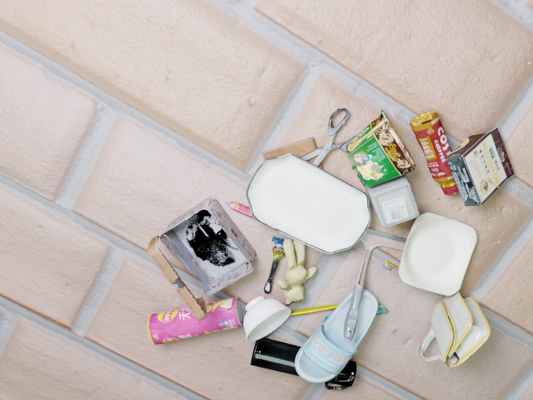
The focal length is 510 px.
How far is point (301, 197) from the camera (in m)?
1.03
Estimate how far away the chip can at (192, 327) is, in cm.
116.1
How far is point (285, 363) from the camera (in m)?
1.17
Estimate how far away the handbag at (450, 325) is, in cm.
111.1
